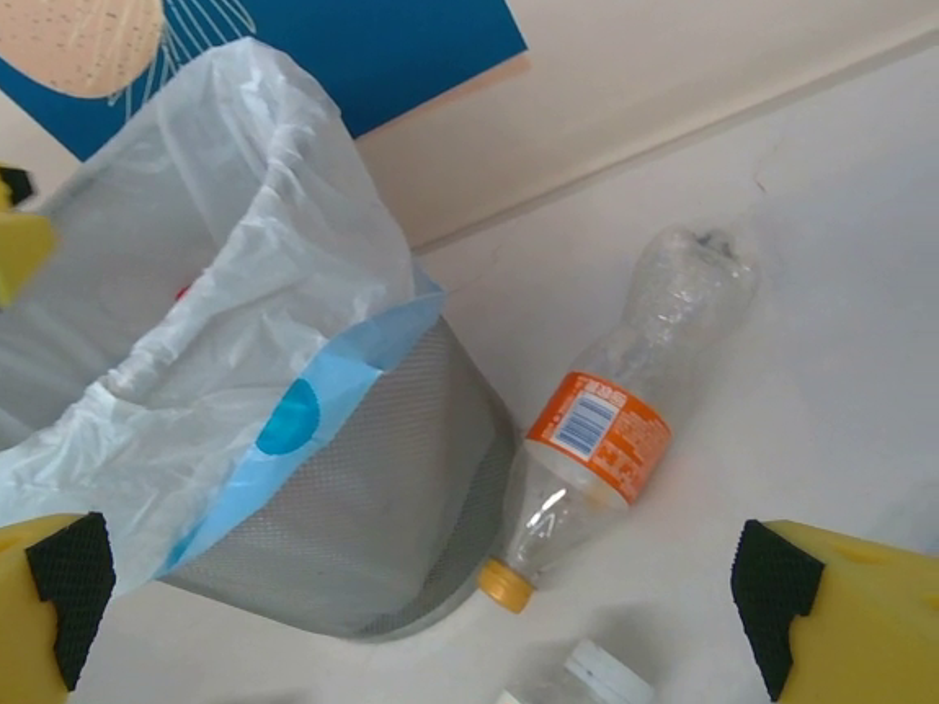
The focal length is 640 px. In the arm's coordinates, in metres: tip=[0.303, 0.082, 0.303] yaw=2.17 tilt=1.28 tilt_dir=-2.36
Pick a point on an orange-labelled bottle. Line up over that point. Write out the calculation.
Orange-labelled bottle: pixel (613, 432)
Going straight down, the gripper lands: below the picture
Error right in the picture ≈ -0.012 m
Error up in the picture ≈ 0.156 m
Picture right, in the arm's axes = (cos(yaw), sin(yaw)) = (cos(2.17), sin(2.17)) = (-0.564, 0.826)
Picture up, in the arm's axes = (-sin(yaw), cos(yaw)) = (-0.826, -0.564)
Move = error right × picture right + error up × picture up = -0.012 × (-0.564, 0.826) + 0.156 × (-0.826, -0.564) = (-0.122, -0.098) m
Target = tip + move = (0.303, 0.082) + (-0.122, -0.098) = (0.181, -0.016) m
Length of the move = √((-0.122)² + (-0.098)²) = 0.156 m
Lined up to begin with (within 0.02 m)? 0.156 ≥ 0.02, so no
